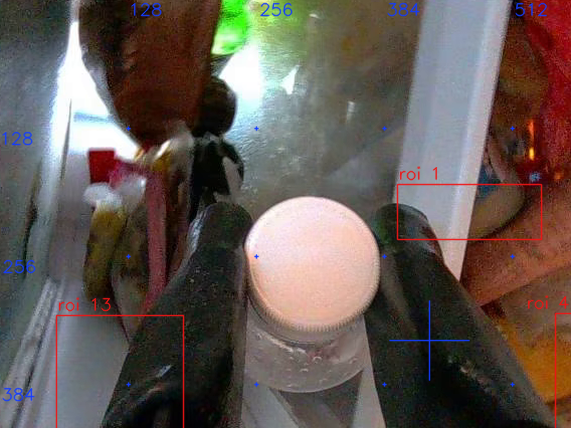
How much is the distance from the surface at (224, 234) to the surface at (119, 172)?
39.2 cm
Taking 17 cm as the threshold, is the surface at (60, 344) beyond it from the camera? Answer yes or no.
Yes
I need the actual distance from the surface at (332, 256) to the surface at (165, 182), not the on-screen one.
35.9 cm
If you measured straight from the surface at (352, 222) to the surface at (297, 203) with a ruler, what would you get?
1.2 cm
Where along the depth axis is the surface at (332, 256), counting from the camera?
8.4 cm
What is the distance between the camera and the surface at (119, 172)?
43.4 cm
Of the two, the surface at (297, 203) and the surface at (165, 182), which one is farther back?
The surface at (165, 182)
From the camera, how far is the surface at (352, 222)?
8.7 cm
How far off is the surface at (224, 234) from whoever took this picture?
8.2 cm
